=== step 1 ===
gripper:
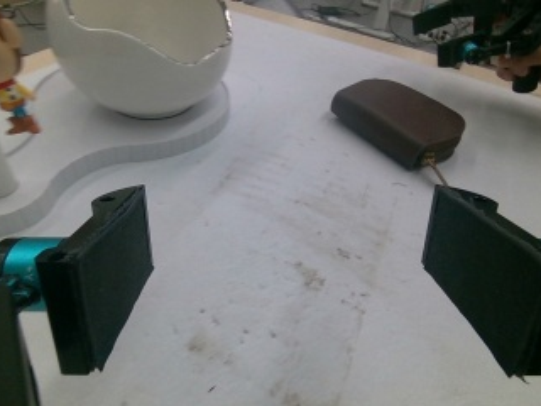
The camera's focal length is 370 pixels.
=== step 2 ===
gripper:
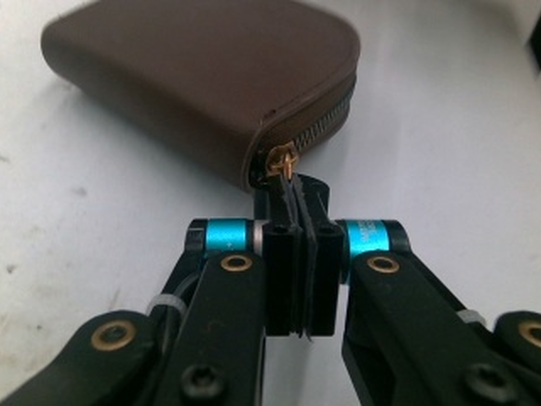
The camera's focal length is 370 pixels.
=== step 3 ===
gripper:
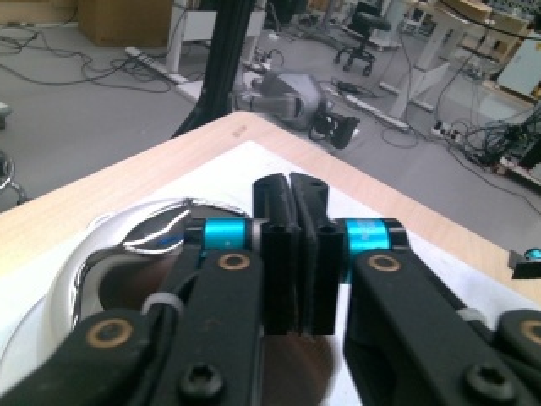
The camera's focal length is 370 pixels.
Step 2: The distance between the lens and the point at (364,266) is 7 centimeters.
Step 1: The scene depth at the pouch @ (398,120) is 32 centimeters.
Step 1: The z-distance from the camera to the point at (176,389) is 16 centimeters.
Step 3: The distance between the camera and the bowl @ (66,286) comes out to 15 centimeters.
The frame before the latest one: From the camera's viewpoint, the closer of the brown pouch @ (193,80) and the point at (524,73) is the brown pouch @ (193,80).
